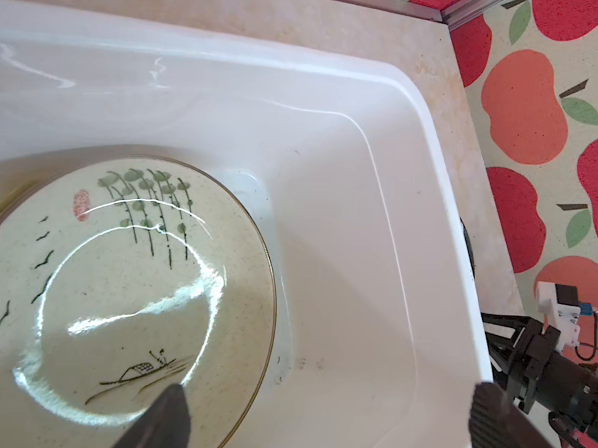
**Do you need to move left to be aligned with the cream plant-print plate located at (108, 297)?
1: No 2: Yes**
2

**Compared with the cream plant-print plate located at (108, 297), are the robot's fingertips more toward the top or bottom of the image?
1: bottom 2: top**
1

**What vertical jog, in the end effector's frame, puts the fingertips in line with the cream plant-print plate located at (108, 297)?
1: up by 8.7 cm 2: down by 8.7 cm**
2

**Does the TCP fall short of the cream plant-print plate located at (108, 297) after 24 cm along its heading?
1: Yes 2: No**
2

